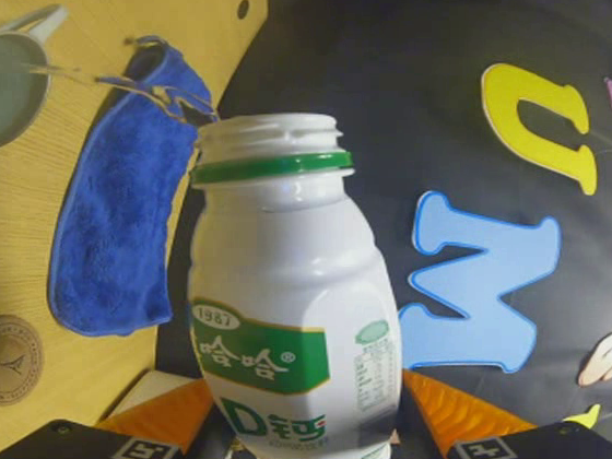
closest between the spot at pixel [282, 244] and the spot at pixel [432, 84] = spot at pixel [282, 244]
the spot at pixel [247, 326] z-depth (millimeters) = 73
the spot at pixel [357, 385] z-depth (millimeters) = 82
